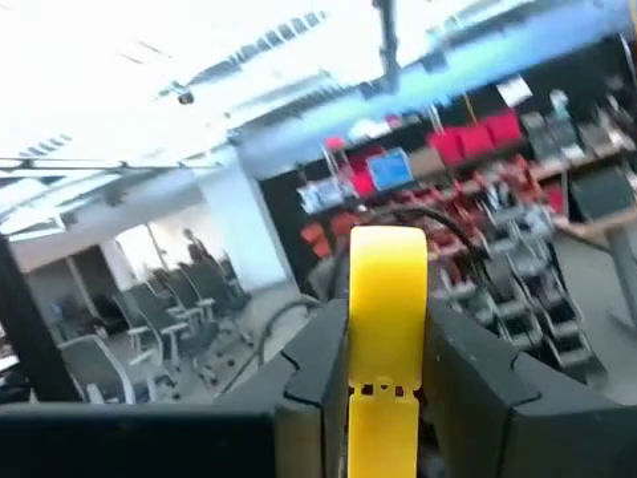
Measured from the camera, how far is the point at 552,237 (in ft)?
6.343

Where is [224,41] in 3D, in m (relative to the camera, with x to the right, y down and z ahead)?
(-0.827, -1.750, 3.847)

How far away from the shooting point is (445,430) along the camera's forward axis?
0.082 metres

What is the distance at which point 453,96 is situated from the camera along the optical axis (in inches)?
174.62

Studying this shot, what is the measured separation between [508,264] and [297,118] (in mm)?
3432

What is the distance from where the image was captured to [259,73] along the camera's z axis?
436.2cm

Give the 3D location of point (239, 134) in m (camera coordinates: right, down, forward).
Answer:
(-0.907, -1.205, 5.018)

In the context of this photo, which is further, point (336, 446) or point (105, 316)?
point (105, 316)

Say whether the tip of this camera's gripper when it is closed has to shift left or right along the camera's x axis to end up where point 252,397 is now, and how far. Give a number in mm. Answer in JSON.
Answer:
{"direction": "left", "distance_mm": 25}

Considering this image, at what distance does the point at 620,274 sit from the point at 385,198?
1.270 metres

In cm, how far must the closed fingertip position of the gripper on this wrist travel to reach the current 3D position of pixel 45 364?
54.1

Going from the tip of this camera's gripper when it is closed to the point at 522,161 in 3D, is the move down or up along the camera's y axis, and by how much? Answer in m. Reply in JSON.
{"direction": "up", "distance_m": 0.377}

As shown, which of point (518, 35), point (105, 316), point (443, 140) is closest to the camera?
point (443, 140)

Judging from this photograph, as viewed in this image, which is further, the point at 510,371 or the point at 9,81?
the point at 9,81

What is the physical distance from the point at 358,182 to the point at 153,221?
3693mm

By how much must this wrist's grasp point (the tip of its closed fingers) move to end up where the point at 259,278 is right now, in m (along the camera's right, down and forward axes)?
(-0.714, 0.449, 5.052)

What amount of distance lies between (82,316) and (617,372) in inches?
193.02

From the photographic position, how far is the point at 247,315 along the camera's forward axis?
505.5 centimetres

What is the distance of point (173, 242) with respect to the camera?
514.1 centimetres

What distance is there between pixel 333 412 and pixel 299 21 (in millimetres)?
4242

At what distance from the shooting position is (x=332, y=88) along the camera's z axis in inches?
184.78

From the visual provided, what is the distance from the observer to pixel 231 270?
523.2 centimetres

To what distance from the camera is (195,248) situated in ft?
16.905

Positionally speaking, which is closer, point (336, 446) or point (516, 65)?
point (336, 446)

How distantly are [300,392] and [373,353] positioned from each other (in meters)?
0.040

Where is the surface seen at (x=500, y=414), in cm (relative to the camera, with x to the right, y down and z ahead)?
(2.6, 2.5, 5.9)

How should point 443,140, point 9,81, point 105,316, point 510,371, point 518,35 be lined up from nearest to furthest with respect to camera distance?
point 510,371
point 443,140
point 9,81
point 518,35
point 105,316
